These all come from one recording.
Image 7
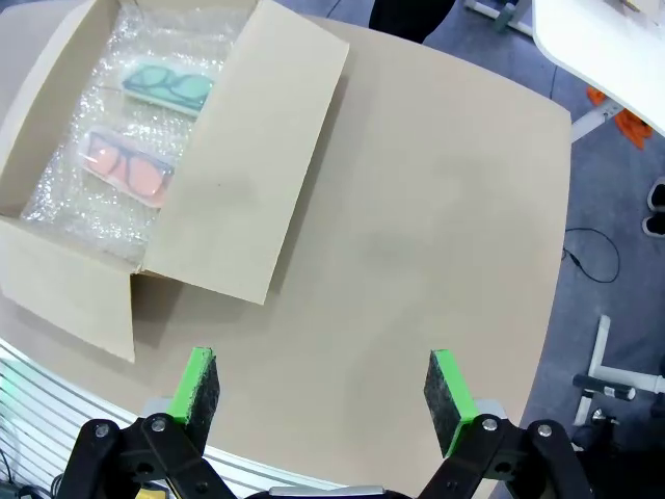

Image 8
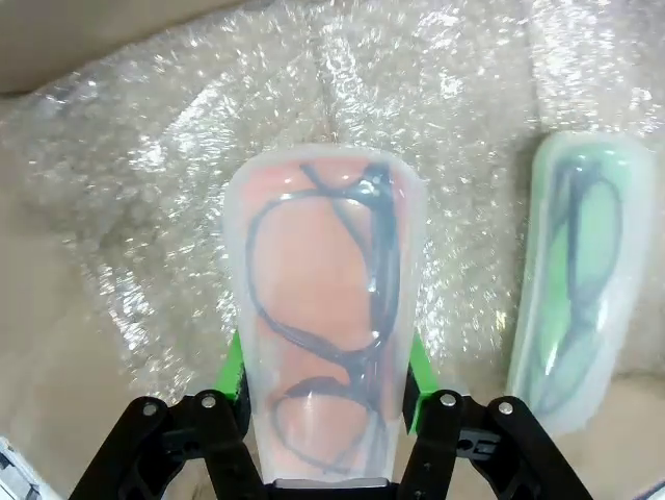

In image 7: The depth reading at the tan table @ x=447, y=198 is 45 cm.
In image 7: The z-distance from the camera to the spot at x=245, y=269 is 38 cm.
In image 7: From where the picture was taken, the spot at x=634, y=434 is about 134 cm away.
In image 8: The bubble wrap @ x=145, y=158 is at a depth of 15 cm.
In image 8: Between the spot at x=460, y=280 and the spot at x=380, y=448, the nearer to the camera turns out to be the spot at x=380, y=448.
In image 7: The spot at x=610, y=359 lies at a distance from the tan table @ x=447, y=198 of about 162 cm.
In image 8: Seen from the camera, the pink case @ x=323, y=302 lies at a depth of 12 cm.
